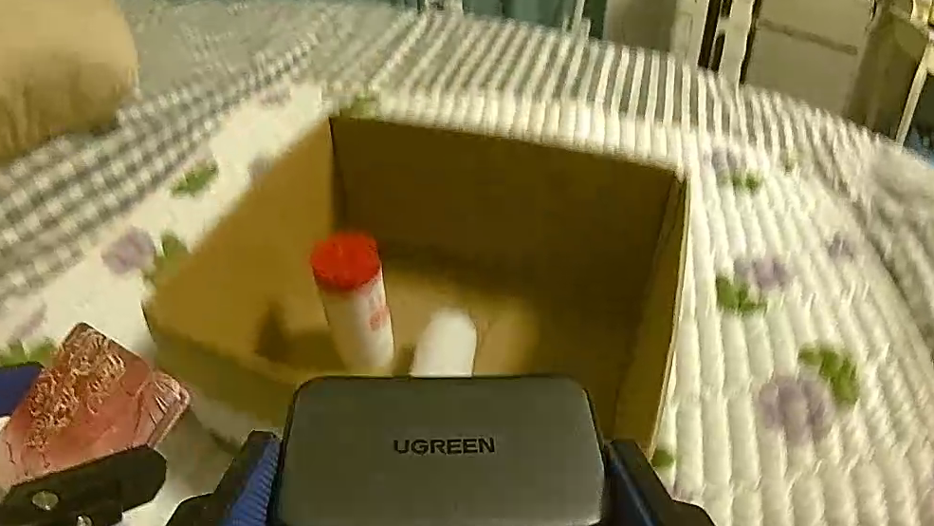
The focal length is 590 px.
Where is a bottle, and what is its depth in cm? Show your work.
Location: (347, 263)
Endpoints: (325, 309), (385, 298)
Apparent span = √((385 - 325)² + (309 - 298)²) = 61 px
Physical span ≈ 3.2 cm
Distance = focal length · physical span / apparent span = 590 · 3.2 / 61 = 31.0 cm
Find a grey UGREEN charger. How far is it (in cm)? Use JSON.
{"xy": [426, 494], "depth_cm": 9.8}
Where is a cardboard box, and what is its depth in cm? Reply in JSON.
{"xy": [563, 250], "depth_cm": 35.9}
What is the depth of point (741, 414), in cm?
28.2
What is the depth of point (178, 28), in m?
0.665
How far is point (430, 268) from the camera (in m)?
0.397
